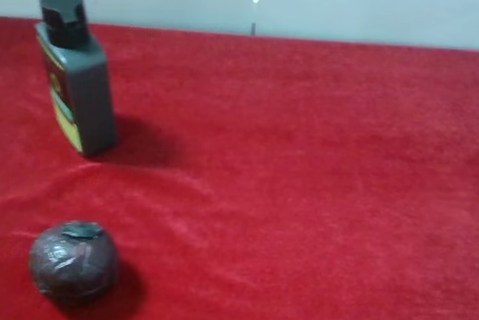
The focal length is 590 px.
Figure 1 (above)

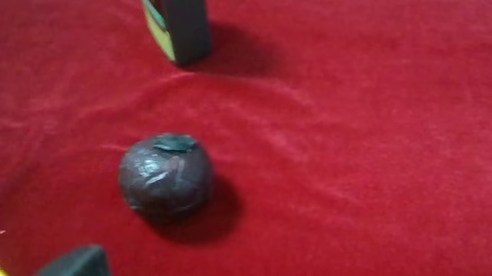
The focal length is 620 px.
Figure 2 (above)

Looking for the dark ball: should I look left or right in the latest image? left
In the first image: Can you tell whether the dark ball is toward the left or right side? left
